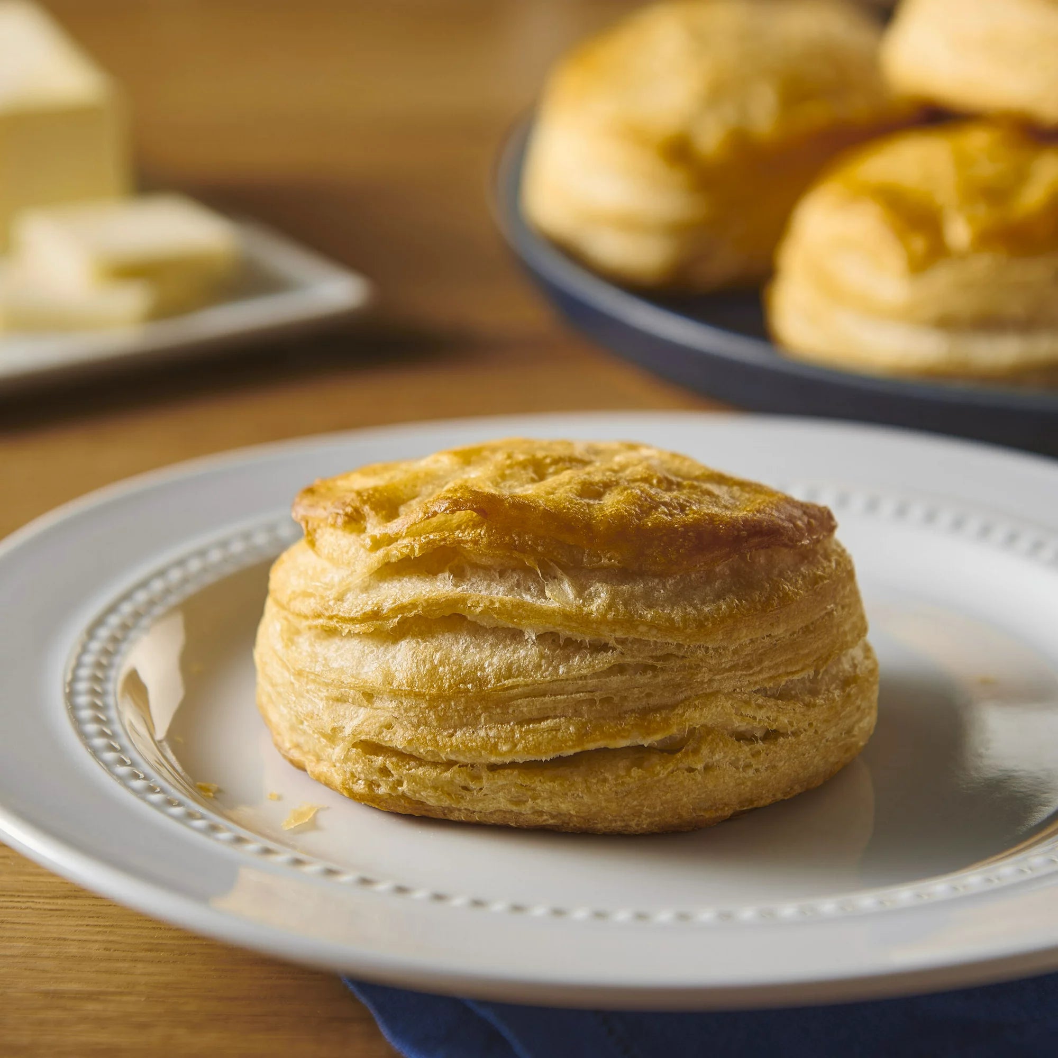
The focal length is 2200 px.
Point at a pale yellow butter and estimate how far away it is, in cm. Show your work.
Position in the image: (130, 248)
Edges: (11, 240), (238, 255)
Size in the image = √((238 - 11)² + (255 - 240)²) = 227 px
Physical size ≈ 4.9 cm
Depth = focal length · physical size / size in the image = 2200 · 4.9 / 227 = 47.5 cm
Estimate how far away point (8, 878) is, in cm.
26.0
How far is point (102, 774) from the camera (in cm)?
24.8
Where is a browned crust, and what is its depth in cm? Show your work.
Position in the image: (559, 505)
Edges: (297, 497), (835, 522)
Size in the image = √((835 - 297)² + (522 - 497)²) = 539 px
Physical size ≈ 6.3 cm
Depth = focal length · physical size / size in the image = 2200 · 6.3 / 539 = 25.7 cm
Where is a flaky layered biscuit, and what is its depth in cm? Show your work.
Position in the image: (564, 639)
Edges: (263, 626), (868, 651)
Size in the image = √((868 - 263)² + (651 - 626)²) = 606 px
Physical size ≈ 7.0 cm
Depth = focal length · physical size / size in the image = 2200 · 7.0 / 606 = 25.4 cm
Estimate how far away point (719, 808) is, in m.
0.257
